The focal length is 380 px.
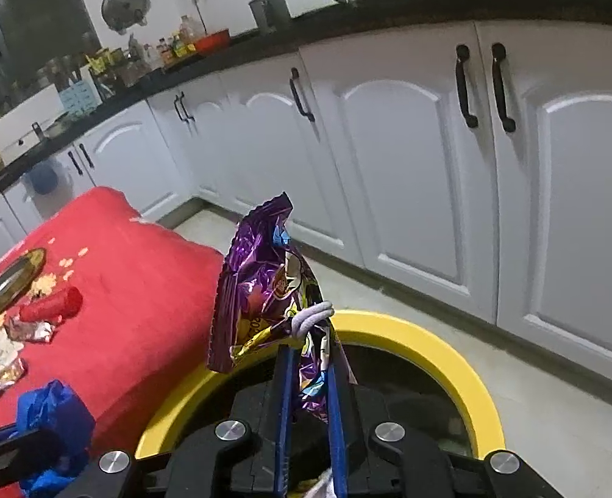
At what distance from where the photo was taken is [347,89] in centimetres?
65.6

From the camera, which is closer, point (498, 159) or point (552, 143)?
point (552, 143)

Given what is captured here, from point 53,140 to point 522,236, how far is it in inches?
70.74

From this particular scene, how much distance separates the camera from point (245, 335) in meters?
0.12

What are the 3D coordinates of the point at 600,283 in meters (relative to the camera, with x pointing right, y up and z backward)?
(0.453, -0.047, -0.442)

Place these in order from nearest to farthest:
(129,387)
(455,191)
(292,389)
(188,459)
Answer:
(188,459)
(292,389)
(129,387)
(455,191)

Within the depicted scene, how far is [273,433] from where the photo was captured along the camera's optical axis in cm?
7.8

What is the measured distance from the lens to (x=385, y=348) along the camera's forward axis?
0.932 feet

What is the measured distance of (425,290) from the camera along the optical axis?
83.7 centimetres

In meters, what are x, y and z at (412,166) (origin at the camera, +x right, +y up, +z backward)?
(0.192, 0.151, -0.651)

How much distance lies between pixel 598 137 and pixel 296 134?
66.9 cm

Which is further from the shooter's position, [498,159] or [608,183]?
[498,159]

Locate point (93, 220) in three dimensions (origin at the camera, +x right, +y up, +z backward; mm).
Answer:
(-362, 53, -565)

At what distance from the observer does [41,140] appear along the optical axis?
5.662ft

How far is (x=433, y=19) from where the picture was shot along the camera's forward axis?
43.0 cm

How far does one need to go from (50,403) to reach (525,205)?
0.60 metres

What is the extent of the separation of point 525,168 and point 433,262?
33.9cm

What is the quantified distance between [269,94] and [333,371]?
2.827ft

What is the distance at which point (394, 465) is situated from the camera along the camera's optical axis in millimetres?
70

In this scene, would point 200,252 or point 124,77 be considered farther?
point 124,77

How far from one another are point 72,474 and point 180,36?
7.068ft

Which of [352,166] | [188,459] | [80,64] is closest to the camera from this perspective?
[188,459]

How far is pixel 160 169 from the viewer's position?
1.72 m
